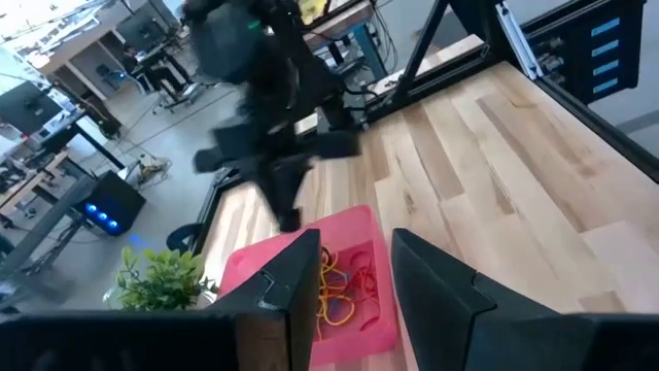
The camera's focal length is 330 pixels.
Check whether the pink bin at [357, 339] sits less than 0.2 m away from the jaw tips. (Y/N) N.
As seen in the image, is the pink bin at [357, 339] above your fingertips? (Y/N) N.
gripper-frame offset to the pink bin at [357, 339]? Right by 0.017 m, down by 0.216 m, forward by 0.181 m.
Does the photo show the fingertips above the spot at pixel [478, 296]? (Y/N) Y.
